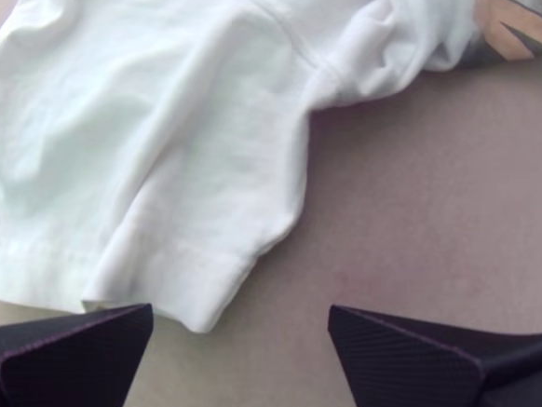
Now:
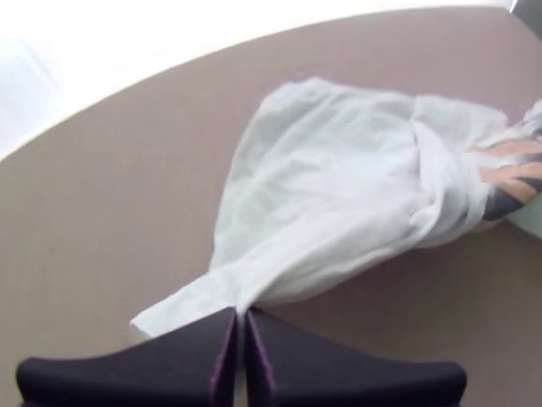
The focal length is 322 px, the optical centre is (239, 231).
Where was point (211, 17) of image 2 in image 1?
out of view
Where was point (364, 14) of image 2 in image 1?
out of view
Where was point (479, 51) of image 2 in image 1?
out of view
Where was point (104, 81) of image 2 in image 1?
out of view
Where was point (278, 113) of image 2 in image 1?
out of view
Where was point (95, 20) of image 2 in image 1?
out of view
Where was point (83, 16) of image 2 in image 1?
out of view
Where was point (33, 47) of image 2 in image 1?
out of view
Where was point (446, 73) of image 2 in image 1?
out of view
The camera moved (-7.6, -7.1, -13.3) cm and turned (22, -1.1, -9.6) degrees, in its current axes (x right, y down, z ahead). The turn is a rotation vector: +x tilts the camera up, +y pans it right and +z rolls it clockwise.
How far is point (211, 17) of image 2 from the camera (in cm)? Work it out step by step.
Match in image 1: out of view, so can't triangulate
Depth by eye ≈ 39.1 cm
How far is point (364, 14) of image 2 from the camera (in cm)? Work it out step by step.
Match in image 1: out of view, so can't triangulate
Depth by eye ≈ 40.4 cm
